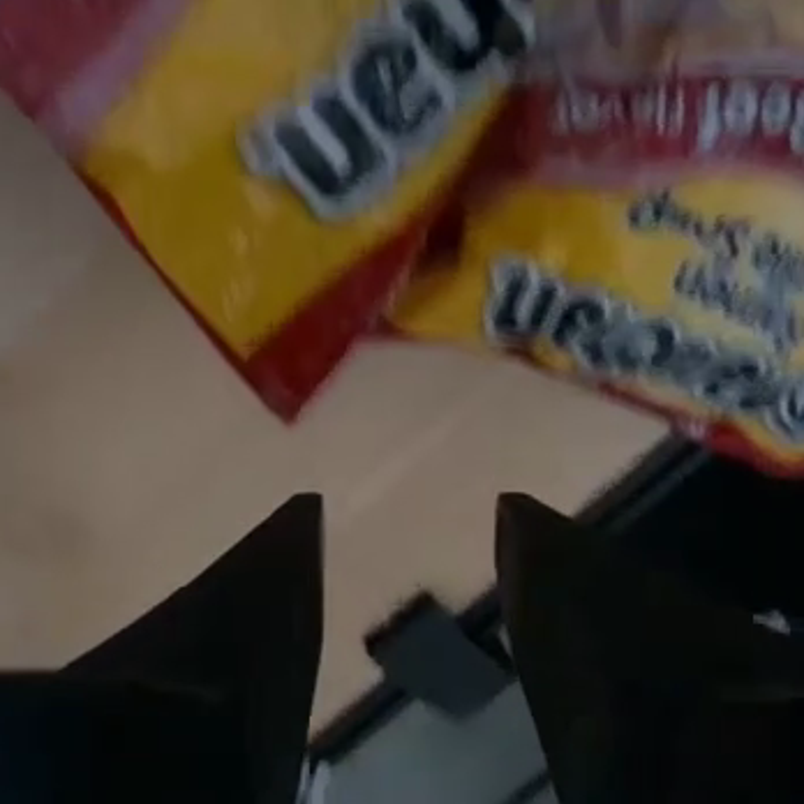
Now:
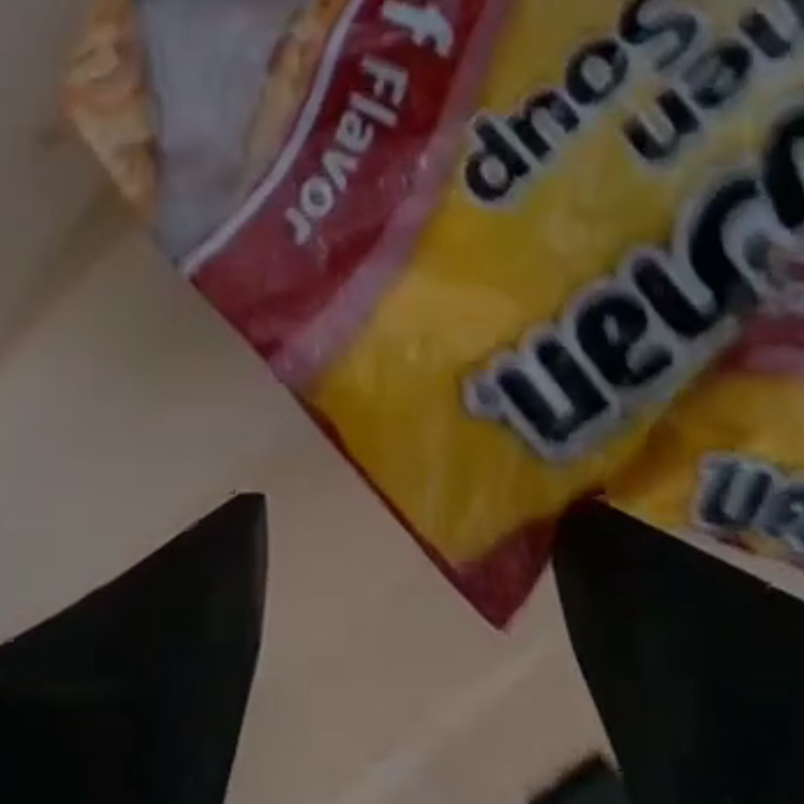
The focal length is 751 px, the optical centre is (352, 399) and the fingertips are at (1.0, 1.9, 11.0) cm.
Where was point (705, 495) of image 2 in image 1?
[496, 304]
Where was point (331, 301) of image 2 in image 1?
[104, 49]
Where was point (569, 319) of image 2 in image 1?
[345, 67]
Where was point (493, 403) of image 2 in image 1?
[270, 157]
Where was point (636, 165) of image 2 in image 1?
out of view
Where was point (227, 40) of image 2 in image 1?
out of view
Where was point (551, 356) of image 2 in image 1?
[327, 109]
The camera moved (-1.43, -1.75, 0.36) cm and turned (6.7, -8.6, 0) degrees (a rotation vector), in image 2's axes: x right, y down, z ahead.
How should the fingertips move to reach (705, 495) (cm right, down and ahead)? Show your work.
In image 1: (496, 304)
Lens distortion: small
Corrected for the turn = (496, 304) rotated by (-6.7, 8.6, 0) degrees = (616, 390)
Parallax in y = 390 − 495 = -105 px
Pixels from centre = 390 − 399 = -9 px
Depth = (focal length × move down − pixels from centre × move ahead) ÷ parallax = (751 × (-1.75) − (-9) × 0.36) ÷ (-105) = (-1314.25 − (-3.24)) ÷ (-105) = -1311.01 ÷ (-105) = 12.5 cm
Right of the camera = (x − centre x) × depth ÷ focal length = (705 − 352) × 12.5 ÷ 751 = 5.9 cm
Down from the camera = (y − centre y) × depth ÷ focal length = (495 − 399) × 12.5 ÷ 751 = 1.6 cm
From the fingertips = (right, down, depth) − fingertips = (5.9, 1.6, 12.5) − (1.0, 1.9, 11.0) = (4.9, -0.3, 1.5) cm
Between the fingers? no
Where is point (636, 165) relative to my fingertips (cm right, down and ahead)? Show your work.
In image 1: out of view, so can't triangulate
Estimated depth ≈ 9.2 cm
Right of the camera = (x − centre x) × depth ÷ focal length = (636 − 352) × 9.2 ÷ 751 = 3.5 cm
Down from the camera = (y − centre y) × depth ÷ focal length = (165 − 399) × 9.2 ÷ 751 = -2.9 cm
From the fingertips = (right, down, depth) − fingertips = (3.5, -2.9, 9.2) − (1.0, 1.9, 11.0) = (2.5, -4.8, -1.8) cm
Between the fingers? no
